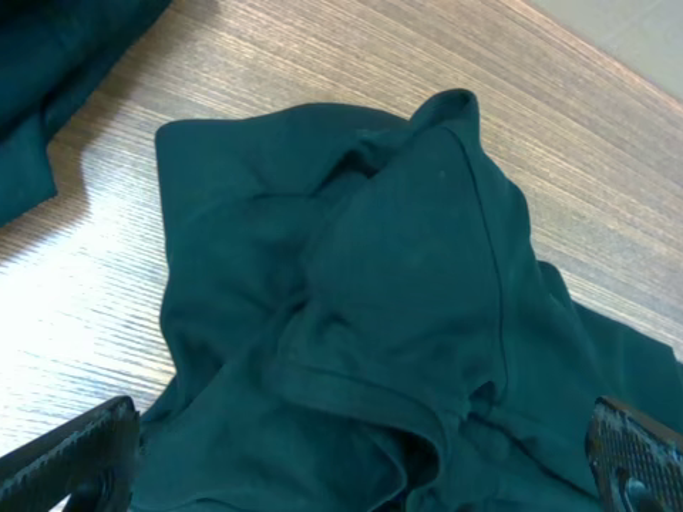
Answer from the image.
So which is further, the surface at (174, 485) or the surface at (114, 218)?
That would be the surface at (114, 218).
What depth would a depth sensor at the camera report for the surface at (131, 344)?
22.6 cm.
Quick one: depth of the surface at (448, 327)?
Roughly 22.8 cm.
Let me know the depth of the surface at (579, 147).
About 37.0 cm.
